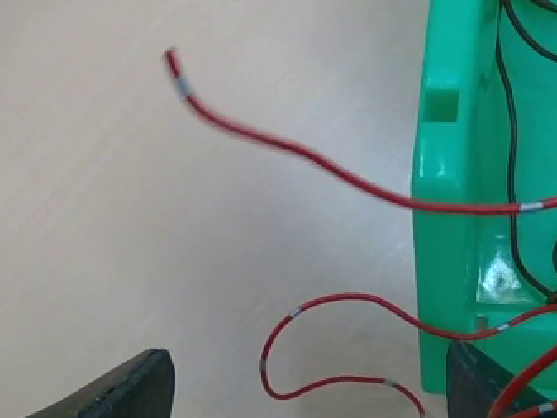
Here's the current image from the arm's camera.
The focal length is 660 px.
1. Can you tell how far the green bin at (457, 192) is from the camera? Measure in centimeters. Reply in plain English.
Estimated at 12.8 centimeters.
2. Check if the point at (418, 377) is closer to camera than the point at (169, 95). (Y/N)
Y
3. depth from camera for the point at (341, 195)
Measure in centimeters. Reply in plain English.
About 21.6 centimeters.
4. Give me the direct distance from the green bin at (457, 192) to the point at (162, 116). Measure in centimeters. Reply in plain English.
They're about 14.2 centimeters apart.
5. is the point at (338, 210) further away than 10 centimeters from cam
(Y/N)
Y
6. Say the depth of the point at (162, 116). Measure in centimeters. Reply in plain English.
Close to 24.4 centimeters.
